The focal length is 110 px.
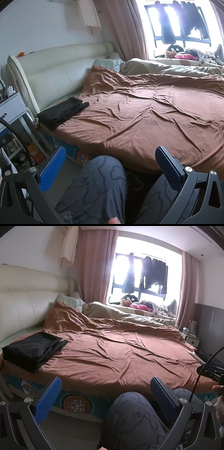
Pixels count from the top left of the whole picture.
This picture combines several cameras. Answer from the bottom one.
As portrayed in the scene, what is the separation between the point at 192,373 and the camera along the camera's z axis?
0.499m

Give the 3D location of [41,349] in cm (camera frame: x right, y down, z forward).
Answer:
(-34.2, 5.0, 43.2)

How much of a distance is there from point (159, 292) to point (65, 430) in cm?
282.8

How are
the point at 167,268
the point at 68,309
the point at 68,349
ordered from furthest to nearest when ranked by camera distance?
the point at 167,268, the point at 68,309, the point at 68,349

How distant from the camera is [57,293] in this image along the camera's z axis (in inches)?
51.47

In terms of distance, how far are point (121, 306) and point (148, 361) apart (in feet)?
5.460

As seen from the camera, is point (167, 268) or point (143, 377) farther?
point (167, 268)

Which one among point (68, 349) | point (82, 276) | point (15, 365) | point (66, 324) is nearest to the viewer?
point (15, 365)

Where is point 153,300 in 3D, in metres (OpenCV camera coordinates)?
(1.106, -0.998, 2.562)

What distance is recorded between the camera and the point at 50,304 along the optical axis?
3.676 feet

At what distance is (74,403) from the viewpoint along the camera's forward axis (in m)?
0.428

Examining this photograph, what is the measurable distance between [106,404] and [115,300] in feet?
7.921

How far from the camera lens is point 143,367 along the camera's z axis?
1.751ft

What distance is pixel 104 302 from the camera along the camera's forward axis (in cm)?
187.9

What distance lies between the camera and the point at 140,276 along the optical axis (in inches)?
85.98

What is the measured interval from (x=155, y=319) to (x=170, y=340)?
53.8 centimetres

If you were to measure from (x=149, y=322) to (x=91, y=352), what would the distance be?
108.3 centimetres

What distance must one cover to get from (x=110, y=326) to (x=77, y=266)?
57.01 inches

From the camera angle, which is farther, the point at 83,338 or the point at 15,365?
the point at 83,338

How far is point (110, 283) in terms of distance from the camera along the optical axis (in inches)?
71.54

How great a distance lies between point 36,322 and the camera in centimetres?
88.7

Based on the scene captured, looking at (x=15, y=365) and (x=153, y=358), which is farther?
(x=153, y=358)

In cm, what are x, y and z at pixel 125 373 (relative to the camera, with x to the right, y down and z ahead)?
(6.3, 15.8, 46.0)
